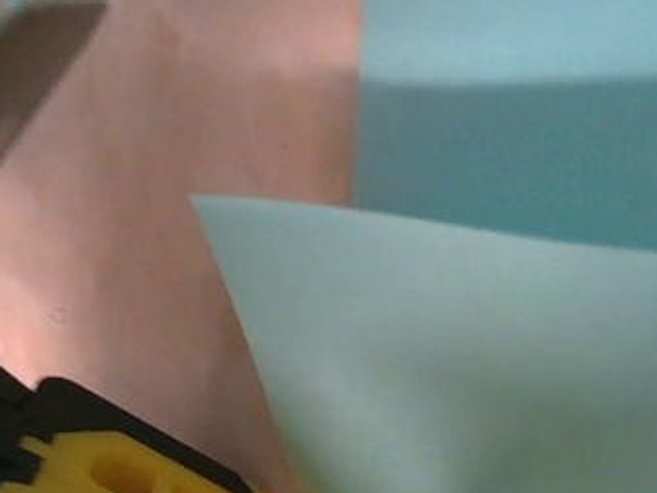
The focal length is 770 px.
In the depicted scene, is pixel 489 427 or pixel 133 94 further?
pixel 133 94

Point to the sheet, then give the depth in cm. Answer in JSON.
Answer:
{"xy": [568, 396], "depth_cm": 9.2}

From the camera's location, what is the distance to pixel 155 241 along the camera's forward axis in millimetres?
156

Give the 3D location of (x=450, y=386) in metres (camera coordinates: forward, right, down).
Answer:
(0.104, 0.017, 0.019)

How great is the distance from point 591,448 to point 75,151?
0.132 meters

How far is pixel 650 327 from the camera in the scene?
85mm

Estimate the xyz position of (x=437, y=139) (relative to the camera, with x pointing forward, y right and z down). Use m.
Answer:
(0.107, 0.015, -0.014)

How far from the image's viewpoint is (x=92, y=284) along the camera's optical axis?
0.174 meters

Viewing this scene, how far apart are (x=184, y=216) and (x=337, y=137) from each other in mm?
42

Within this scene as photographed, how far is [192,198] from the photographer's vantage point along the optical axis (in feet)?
0.473

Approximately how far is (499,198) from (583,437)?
32mm

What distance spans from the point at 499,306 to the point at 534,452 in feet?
0.064

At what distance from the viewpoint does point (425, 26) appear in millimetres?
108

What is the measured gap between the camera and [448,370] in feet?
0.343

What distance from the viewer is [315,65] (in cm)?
12.3

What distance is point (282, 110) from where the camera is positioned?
0.129 meters

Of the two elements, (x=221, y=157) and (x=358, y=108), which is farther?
(x=221, y=157)

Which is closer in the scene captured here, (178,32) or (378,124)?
(378,124)
